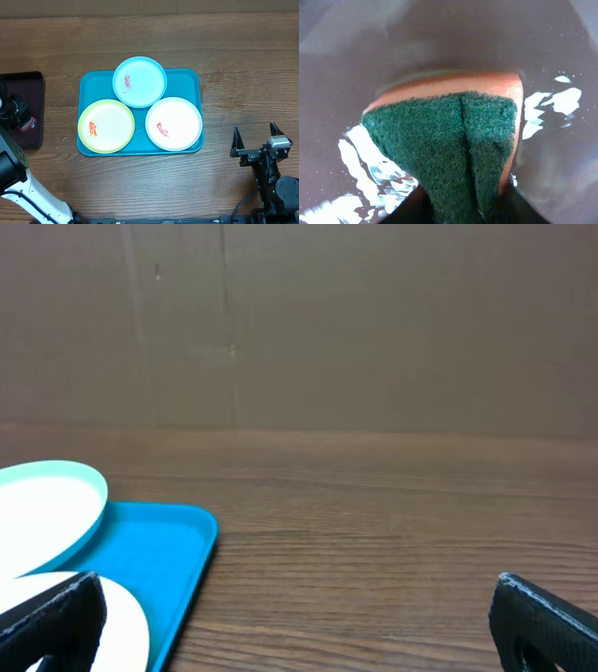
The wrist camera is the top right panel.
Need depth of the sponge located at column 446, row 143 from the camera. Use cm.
6.5 centimeters.

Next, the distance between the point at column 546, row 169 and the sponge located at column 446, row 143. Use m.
0.058 meters

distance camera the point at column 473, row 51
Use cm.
I'd say 7.6 centimeters.

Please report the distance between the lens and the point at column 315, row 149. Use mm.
I'd say 92 millimeters.

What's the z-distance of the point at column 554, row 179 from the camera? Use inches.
I'd estimate 3.7 inches.

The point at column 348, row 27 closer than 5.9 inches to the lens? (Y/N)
Y

